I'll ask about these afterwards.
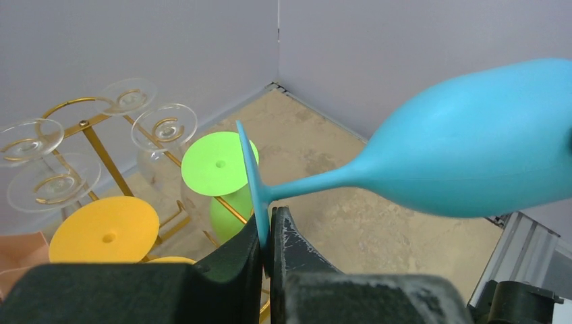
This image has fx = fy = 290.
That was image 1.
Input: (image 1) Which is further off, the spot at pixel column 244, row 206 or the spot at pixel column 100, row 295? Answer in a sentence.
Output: Of the spot at pixel column 244, row 206 and the spot at pixel column 100, row 295, the more remote from the camera is the spot at pixel column 244, row 206.
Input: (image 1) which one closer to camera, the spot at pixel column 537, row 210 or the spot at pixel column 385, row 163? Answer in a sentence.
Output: Of the spot at pixel column 537, row 210 and the spot at pixel column 385, row 163, the lower depth value goes to the spot at pixel column 385, row 163.
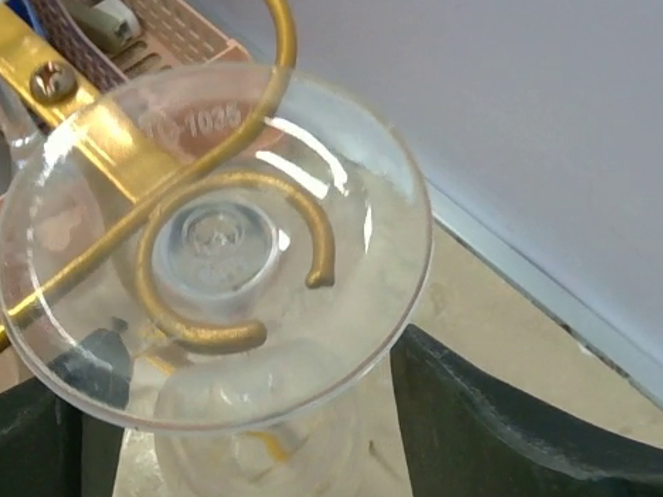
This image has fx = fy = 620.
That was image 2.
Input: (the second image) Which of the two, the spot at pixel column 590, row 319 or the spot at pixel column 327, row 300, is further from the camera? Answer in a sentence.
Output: Measured from the camera, the farther of the spot at pixel column 590, row 319 and the spot at pixel column 327, row 300 is the spot at pixel column 590, row 319.
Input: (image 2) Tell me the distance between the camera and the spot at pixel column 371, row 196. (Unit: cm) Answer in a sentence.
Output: The scene depth at the spot at pixel column 371, row 196 is 11.2 cm.
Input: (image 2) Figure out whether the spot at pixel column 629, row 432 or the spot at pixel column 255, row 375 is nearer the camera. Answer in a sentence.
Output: Between the spot at pixel column 255, row 375 and the spot at pixel column 629, row 432, the one that comes first in depth is the spot at pixel column 255, row 375.
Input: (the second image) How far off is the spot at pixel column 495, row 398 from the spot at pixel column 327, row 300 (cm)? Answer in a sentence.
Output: The straight-line distance between the spot at pixel column 327, row 300 and the spot at pixel column 495, row 398 is 3.0 cm.
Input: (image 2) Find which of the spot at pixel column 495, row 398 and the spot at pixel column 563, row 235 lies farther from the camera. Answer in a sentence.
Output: For the spot at pixel column 495, row 398 versus the spot at pixel column 563, row 235, the deeper object is the spot at pixel column 563, row 235.
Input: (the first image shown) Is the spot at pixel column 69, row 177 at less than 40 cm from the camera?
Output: Yes
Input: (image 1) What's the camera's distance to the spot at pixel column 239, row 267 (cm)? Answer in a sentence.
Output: The spot at pixel column 239, row 267 sits 7.6 cm from the camera.
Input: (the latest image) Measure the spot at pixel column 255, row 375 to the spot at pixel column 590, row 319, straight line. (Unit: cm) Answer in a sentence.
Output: From the spot at pixel column 255, row 375 to the spot at pixel column 590, row 319 it is 41.6 cm.
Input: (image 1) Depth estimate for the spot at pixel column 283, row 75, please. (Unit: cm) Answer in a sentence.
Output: The spot at pixel column 283, row 75 appears at a camera distance of 93.8 cm.
